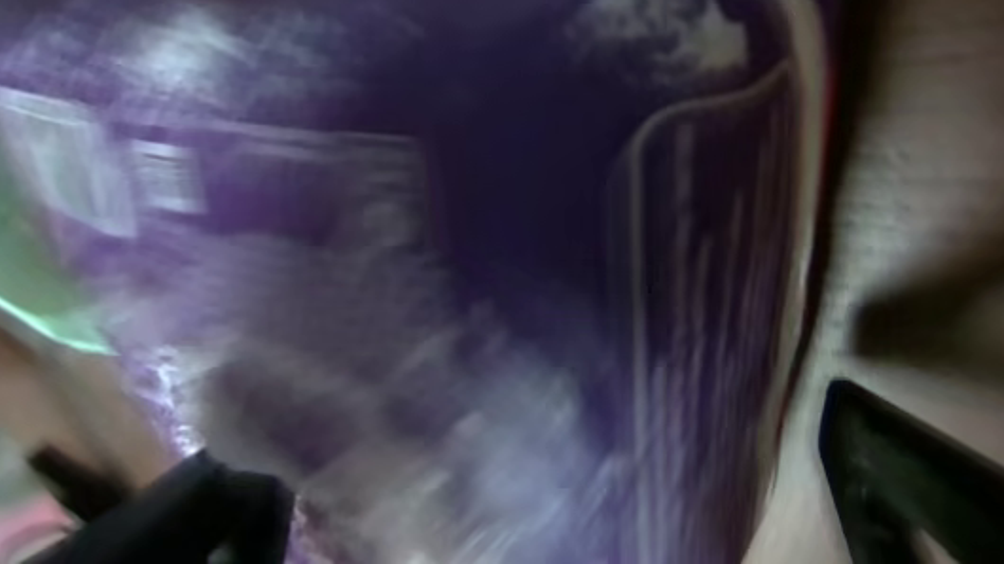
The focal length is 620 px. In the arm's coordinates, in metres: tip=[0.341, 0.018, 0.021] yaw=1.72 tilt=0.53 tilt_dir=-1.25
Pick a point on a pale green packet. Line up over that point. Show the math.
Pale green packet: pixel (0, 269)
Spot straight below the gripper: (628, 324)
Gap right in the picture: about -0.233 m
Gap up in the picture: about -0.050 m (as if seen from straight overhead; perspective puts the point's pixel above the landing spot)
Picture right, in the arm's axes = (cos(yaw), sin(yaw)) = (cos(1.72), sin(1.72)) = (-0.149, 0.989)
Picture up, in the arm's axes = (-sin(yaw), cos(yaw)) = (-0.989, -0.149)
Move = gap right * picture right + gap up * picture up = -0.233 * (-0.149, 0.989) + (-0.050) * (-0.989, -0.149) = (0.084, -0.223) m
New position = tip + move = (0.341, 0.018) + (0.084, -0.223) = (0.425, -0.205) m
Length of the move = sqrt(0.084^2 + (-0.223)^2) = 0.238 m
Lined up before the move (within 0.02 m)? 0.238 >= 0.02, so no
